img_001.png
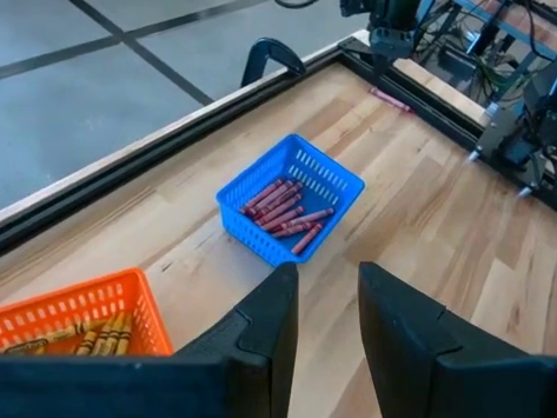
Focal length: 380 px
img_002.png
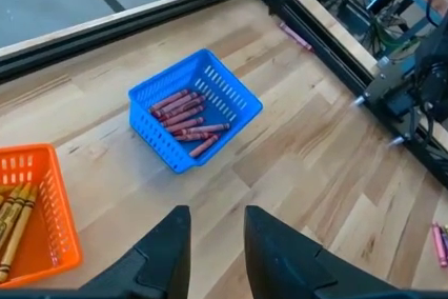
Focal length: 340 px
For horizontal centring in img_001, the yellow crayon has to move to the right.
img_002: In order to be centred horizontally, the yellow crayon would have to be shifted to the right.
